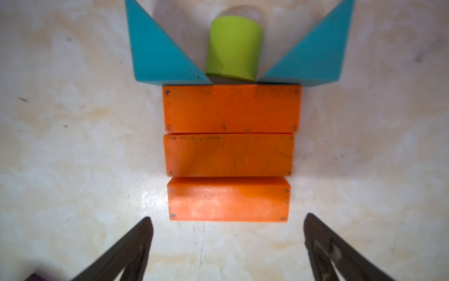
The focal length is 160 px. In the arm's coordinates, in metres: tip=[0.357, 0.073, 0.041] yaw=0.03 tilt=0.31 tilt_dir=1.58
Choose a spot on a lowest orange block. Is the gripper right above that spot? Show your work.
Lowest orange block: at (228, 198)
Where the gripper would land: (225, 210)
Offset right in the image: about 0.002 m
Offset up in the image: about 0.009 m
Image right, in the arm's axes = (cos(yaw), sin(yaw)) = (cos(0.03), sin(0.03)) = (1.000, 0.030)
Image up, in the arm's axes = (-sin(yaw), cos(yaw)) = (-0.030, 1.000)
Move = offset right * image right + offset up * image up = 0.002 * (1.000, 0.030) + 0.009 * (-0.030, 1.000) = (0.002, 0.009) m
Target = tip + move = (0.357, 0.073) + (0.002, 0.009) = (0.359, 0.082) m
Length of the move = sqrt(0.002^2 + 0.009^2) = 0.009 m
Lined up (within 0.02 m)? 0.009 < 0.02, so yes
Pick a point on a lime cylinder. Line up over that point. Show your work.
Lime cylinder: at (234, 47)
Where the gripper would land: (225, 210)
Offset right in the image: about 0.005 m
Offset up in the image: about 0.100 m
Image right, in the arm's axes = (cos(yaw), sin(yaw)) = (cos(0.03), sin(0.03)) = (1.000, 0.030)
Image up, in the arm's axes = (-sin(yaw), cos(yaw)) = (-0.030, 1.000)
Move = offset right * image right + offset up * image up = 0.005 * (1.000, 0.030) + 0.100 * (-0.030, 1.000) = (0.002, 0.100) m
Target = tip + move = (0.357, 0.073) + (0.002, 0.100) = (0.359, 0.173) m
Length of the move = sqrt(0.002^2 + 0.100^2) = 0.100 m
Lined up to begin with (within 0.02 m)? 0.100 >= 0.02, so no
